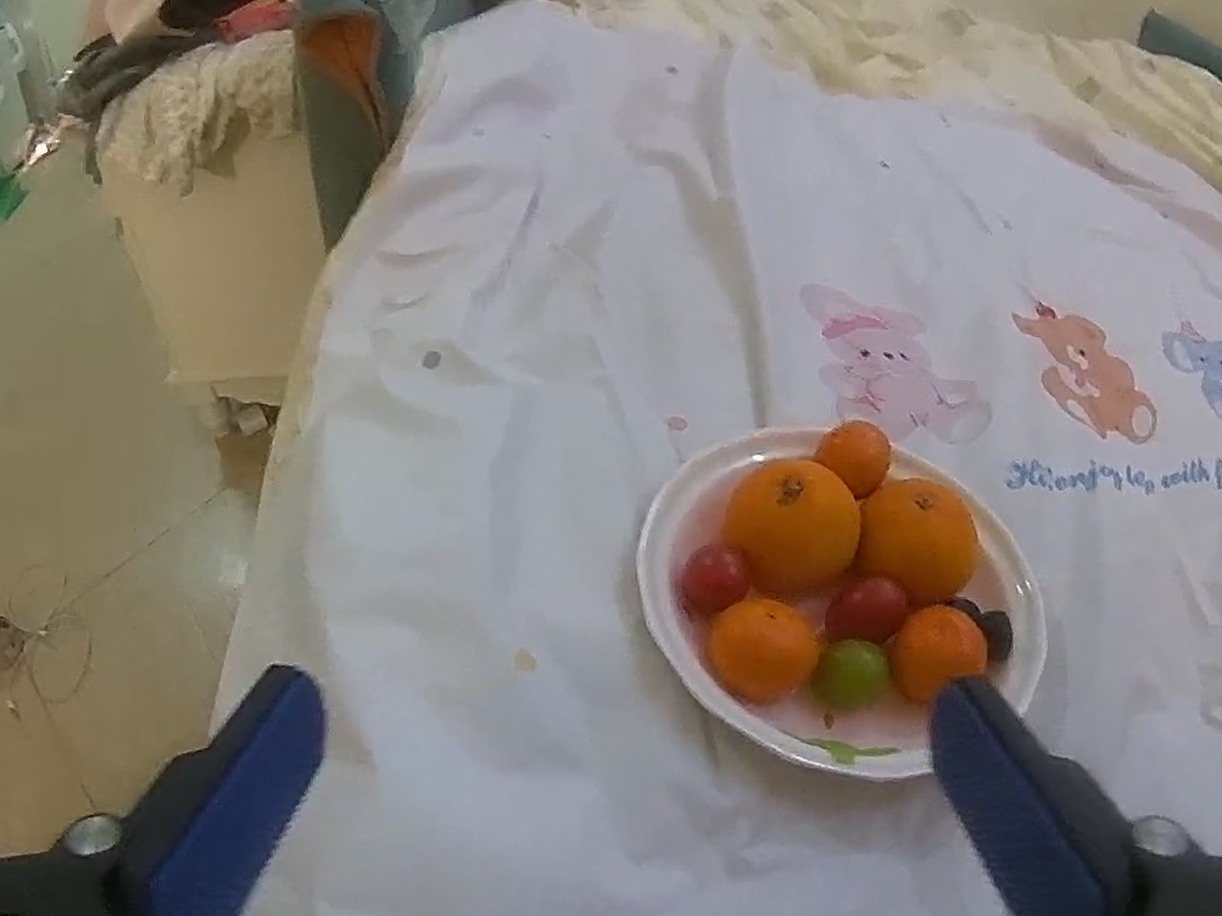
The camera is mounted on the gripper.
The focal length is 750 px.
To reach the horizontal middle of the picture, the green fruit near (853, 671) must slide left.
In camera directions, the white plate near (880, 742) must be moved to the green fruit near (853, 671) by 12 millimetres to the left, 30 millimetres up and 8 millimetres forward.
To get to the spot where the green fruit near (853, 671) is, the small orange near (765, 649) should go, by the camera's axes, 40 millimetres to the right, 13 millimetres down and 8 millimetres forward.
